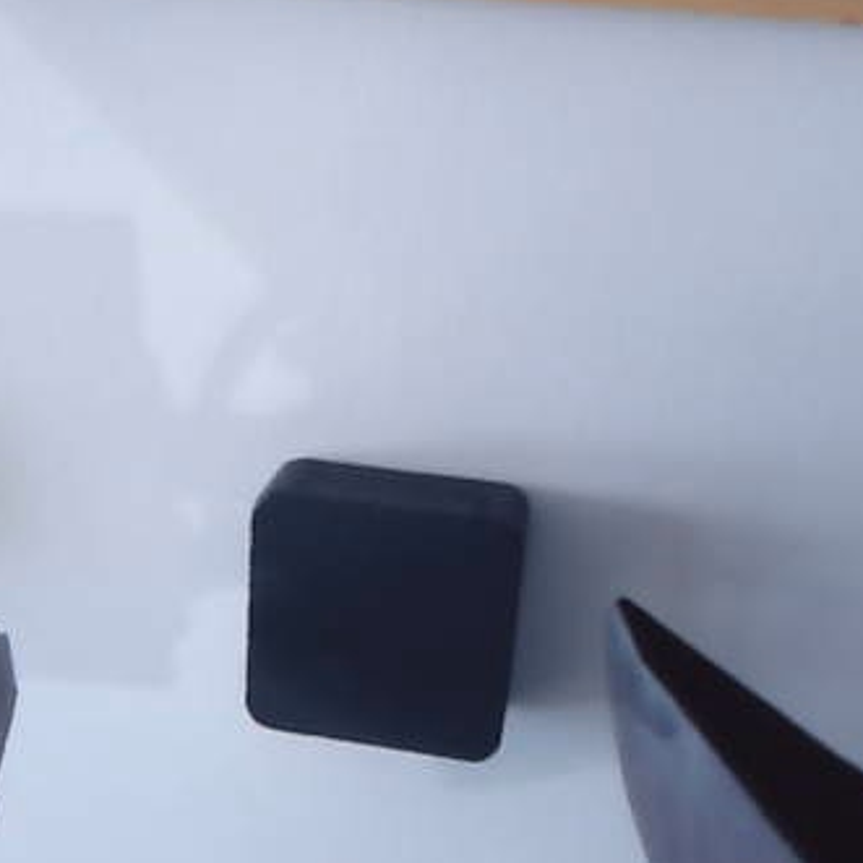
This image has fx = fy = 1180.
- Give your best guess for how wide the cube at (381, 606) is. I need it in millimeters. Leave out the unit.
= 31
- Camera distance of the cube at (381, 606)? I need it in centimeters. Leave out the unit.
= 13.5
